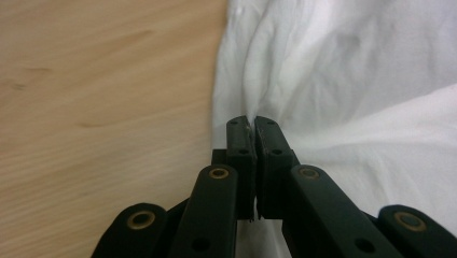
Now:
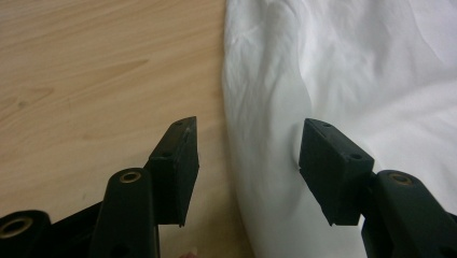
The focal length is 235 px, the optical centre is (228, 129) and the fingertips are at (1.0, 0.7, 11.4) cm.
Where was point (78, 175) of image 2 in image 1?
[76, 169]
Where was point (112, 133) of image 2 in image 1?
[112, 120]
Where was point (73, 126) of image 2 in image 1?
[71, 111]
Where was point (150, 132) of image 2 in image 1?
[152, 119]
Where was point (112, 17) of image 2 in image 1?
out of view
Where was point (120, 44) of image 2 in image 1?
[120, 12]
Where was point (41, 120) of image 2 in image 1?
[37, 105]
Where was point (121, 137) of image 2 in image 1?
[121, 124]
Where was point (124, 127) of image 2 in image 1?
[124, 113]
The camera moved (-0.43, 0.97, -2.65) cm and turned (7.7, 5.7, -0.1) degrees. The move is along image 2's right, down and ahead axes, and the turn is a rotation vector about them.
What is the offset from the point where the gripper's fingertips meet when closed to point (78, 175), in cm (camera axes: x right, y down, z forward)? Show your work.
In image 1: (76, 169)
Lens distortion: small
Corrected for the turn = (76, 169) rotated by (-7.7, -5.7, 0.1) degrees = (34, 207)
Disparity in x = 34 − 78 = -44 px
Pixels from centre = 34 − 228 = -194 px
Depth = (focal length × move right − pixels from centre × move ahead) / disparity = (235 × (-0.43) − (-194) × (-2.65)) / (-44) = (-101.05 − 514.1) / (-44) = -615.15 / (-44) = 14.0 cm
Right of the camera ≈ -9.1 cm
Down from the camera ≈ 2.8 cm
From the fingertips = (right, down, depth) − fingertips = (-9.1, 2.8, 14.0) − (1.0, 0.7, 11.4) = (-10.1, 2.1, 2.6) cm
Is that point where the fingertips would close? no
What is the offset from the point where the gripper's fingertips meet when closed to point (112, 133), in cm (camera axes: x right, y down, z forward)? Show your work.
In image 1: (112, 120)
Lens distortion: small
Corrected for the turn = (112, 120) rotated by (-7.7, -5.7, 0.1) degrees = (81, 152)
Disparity in x = 81 − 112 = -31 px
Pixels from centre = 81 − 228 = -147 px
Depth = (focal length × move right − pixels from centre × move ahead) / disparity = (235 × (-0.43) − (-147) × (-2.65)) / (-31) = (-101.05 − 389.55) / (-31) = -490.6 / (-31) = 15.8 cm
Right of the camera = (x − centre x) × depth / focal length = (112 − 228) × 15.8 / 235 = -7.8 cm
Down from the camera = (y − centre y) × depth / focal length = (133 − 129) × 15.8 / 235 = 0.3 cm
From the fingertips = (right, down, depth) − fingertips = (-7.8, 0.3, 15.8) − (1.0, 0.7, 11.4) = (-8.8, -0.4, 4.4) cm
Is that point where the fingertips would close? no
